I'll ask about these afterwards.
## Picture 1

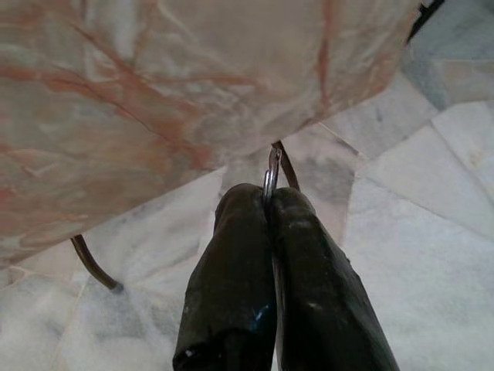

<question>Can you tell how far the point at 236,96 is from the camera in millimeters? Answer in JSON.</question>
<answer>{"estimate_mm": 394}</answer>
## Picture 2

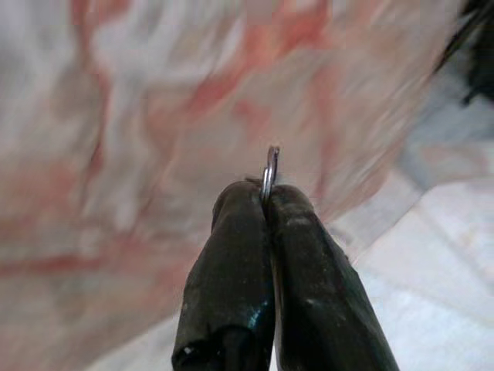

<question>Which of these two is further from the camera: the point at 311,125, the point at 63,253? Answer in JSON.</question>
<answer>{"estimate": "point at 311,125"}</answer>
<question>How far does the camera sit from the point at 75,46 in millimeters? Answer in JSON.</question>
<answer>{"estimate_mm": 141}</answer>
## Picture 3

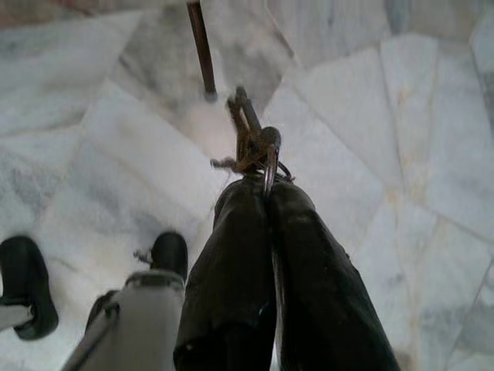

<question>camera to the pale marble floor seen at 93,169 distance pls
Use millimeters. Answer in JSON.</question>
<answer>{"estimate_mm": 624}</answer>
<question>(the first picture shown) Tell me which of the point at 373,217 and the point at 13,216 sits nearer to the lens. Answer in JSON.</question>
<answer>{"estimate": "point at 13,216"}</answer>
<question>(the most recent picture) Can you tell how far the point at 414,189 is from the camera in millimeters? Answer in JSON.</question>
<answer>{"estimate_mm": 727}</answer>
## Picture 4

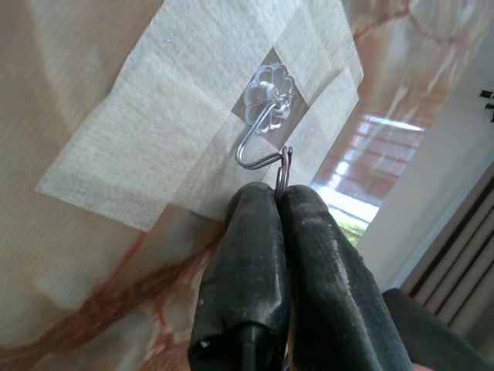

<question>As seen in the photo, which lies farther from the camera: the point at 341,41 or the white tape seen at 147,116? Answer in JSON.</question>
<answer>{"estimate": "point at 341,41"}</answer>
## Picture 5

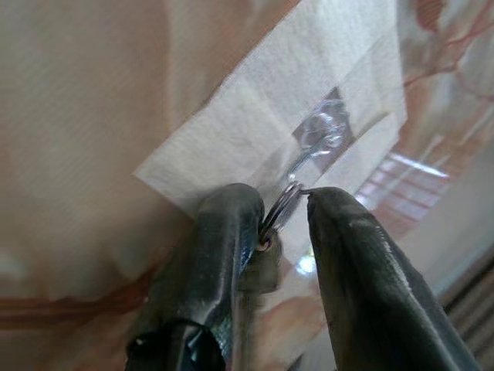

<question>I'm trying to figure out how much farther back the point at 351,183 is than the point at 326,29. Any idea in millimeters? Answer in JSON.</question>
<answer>{"estimate_mm": 59}</answer>
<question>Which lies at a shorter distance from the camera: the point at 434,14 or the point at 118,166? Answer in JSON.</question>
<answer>{"estimate": "point at 118,166"}</answer>
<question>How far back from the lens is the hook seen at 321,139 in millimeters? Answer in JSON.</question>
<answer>{"estimate_mm": 122}</answer>
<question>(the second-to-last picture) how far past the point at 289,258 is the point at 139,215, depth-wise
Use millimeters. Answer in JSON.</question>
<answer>{"estimate_mm": 22}</answer>
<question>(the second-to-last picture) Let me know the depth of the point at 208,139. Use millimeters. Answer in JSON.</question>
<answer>{"estimate_mm": 94}</answer>
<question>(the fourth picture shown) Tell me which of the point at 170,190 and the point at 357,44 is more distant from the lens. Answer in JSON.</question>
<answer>{"estimate": "point at 357,44"}</answer>
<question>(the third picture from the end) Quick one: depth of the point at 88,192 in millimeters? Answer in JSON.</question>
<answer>{"estimate_mm": 621}</answer>
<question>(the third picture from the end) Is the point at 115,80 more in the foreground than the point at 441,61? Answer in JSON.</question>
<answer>{"estimate": true}</answer>
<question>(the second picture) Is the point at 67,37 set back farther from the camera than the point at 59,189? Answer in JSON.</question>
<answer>{"estimate": false}</answer>
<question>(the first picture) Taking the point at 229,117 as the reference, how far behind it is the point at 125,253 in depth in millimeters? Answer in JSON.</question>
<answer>{"estimate_mm": 350}</answer>
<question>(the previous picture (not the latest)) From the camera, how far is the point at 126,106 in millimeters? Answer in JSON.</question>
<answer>{"estimate_mm": 73}</answer>
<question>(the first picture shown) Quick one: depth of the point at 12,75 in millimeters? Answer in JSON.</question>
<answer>{"estimate_mm": 254}</answer>
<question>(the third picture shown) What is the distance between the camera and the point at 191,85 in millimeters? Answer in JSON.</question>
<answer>{"estimate_mm": 657}</answer>
